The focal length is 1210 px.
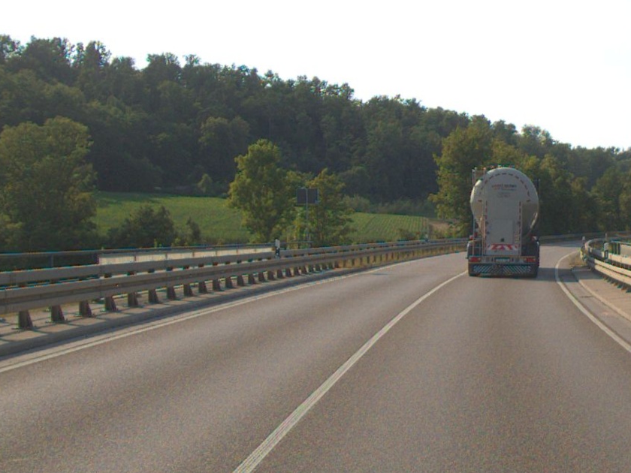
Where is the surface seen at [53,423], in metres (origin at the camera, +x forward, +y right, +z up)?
(10.13, -2.08, -1.43)

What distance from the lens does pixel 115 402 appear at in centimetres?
1128

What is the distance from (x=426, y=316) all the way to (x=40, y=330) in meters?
7.34

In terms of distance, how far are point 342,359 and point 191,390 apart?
11.0 feet

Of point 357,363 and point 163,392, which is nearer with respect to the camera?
point 163,392

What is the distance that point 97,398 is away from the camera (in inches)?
456

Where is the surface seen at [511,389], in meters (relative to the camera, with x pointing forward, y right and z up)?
(12.12, 1.96, -1.47)

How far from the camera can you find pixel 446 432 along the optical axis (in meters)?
9.43

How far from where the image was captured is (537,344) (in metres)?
17.2

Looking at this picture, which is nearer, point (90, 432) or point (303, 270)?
point (90, 432)

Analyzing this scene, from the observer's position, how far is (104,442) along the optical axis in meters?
9.18

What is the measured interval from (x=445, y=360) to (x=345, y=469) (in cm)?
712

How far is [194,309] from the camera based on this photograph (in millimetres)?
24563

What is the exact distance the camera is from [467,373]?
44.6 feet

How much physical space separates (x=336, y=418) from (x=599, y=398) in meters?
2.82

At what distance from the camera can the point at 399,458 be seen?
838cm

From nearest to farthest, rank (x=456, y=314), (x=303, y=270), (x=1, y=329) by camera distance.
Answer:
(x=1, y=329)
(x=456, y=314)
(x=303, y=270)

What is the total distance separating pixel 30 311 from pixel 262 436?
943cm

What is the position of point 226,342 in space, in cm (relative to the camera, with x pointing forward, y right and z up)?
(1736, -123, -142)

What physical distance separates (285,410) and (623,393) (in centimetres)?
349

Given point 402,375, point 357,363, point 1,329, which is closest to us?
point 402,375

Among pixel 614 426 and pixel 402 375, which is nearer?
pixel 614 426

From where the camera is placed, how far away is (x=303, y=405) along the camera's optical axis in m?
11.0
